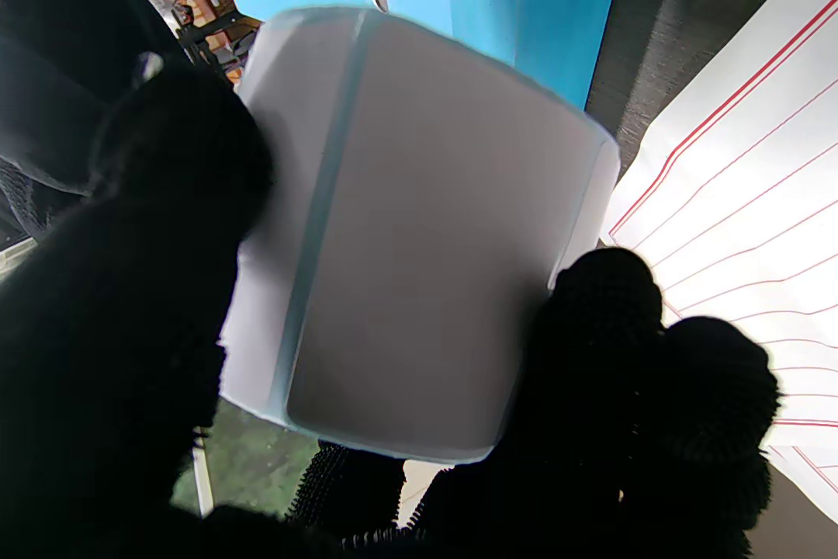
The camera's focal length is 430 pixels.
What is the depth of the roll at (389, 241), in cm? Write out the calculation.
True span ≈ 8.3 cm
Edges: (321, 438), (459, 42)
Apparent span = √((459 - 321)² + (438 - 42)²) = 419 px
Depth = focal length · true span / apparent span = 430 · 8.3 / 419 = 8.5 cm
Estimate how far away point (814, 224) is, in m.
0.157
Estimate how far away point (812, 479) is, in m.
0.227
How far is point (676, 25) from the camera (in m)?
0.167
